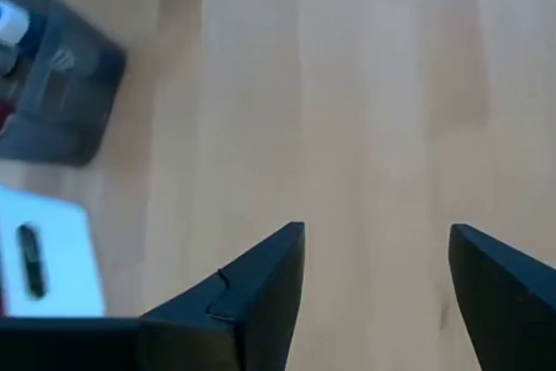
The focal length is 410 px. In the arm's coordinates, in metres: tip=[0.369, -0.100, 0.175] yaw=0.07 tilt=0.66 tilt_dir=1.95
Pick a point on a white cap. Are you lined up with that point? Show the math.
White cap: pixel (8, 30)
Where the gripper would land, going straight down: (413, 266)
Gap right in the image ≈ -0.272 m
Gap up in the image ≈ 0.161 m
Image right, in the arm's axes = (cos(yaw), sin(yaw)) = (cos(0.07), sin(0.07)) = (0.998, 0.070)
Image up, in the arm's axes = (-sin(yaw), cos(yaw)) = (-0.070, 0.998)
Move = gap right × image right + gap up × image up = -0.272 × (0.998, 0.070) + 0.161 × (-0.070, 0.998) = (-0.283, 0.142) m
Goal = tip + move = (0.369, -0.100) + (-0.283, 0.142) = (0.086, 0.042) m
Distance to move = √((-0.283)² + 0.142²) = 0.317 m
Lined up (within 0.02 m)? 0.317 ≥ 0.02, so no
